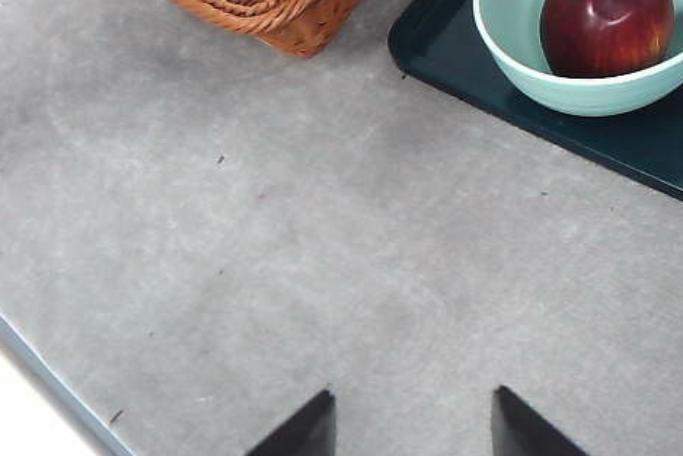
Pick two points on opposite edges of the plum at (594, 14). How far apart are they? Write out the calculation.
Real size ≈ 6.1 cm
Edge pixels: (541, 14), (673, 14)
Apparent size = 673 - 541 = 132 px
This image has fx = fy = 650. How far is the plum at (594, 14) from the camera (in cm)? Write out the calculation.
Distance from the camera = focal length * real size / apparent size = 650 * 6.1 / 132 = 30.0 cm
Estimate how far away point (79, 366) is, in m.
0.363
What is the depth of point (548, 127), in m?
0.343
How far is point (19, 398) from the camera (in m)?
0.368
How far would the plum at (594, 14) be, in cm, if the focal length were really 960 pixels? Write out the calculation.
Distance from the camera = focal length * real size / apparent size = 960 * 6.1 / 132 = 44.4 cm
